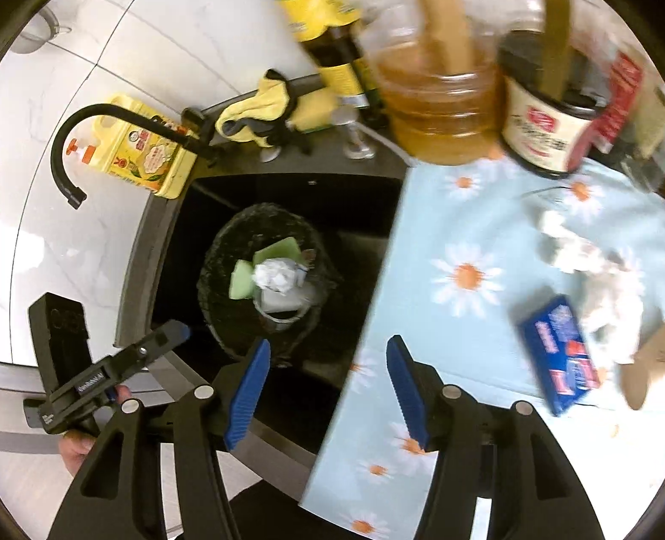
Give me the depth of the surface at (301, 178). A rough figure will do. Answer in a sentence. In this image, the depth of the surface at (301, 178) is roughly 322 millimeters.
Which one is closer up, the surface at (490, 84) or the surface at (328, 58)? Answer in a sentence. Looking at the surface at (490, 84) and the surface at (328, 58), the camera sits closer to the surface at (490, 84).
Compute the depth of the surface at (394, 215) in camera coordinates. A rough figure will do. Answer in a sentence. From the viewpoint of this photo, the surface at (394, 215) is 337 millimeters away.
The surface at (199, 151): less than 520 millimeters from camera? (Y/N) Y
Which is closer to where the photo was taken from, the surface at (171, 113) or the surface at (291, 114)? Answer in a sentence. Depth-wise, of the surface at (171, 113) and the surface at (291, 114), the nearer is the surface at (291, 114).
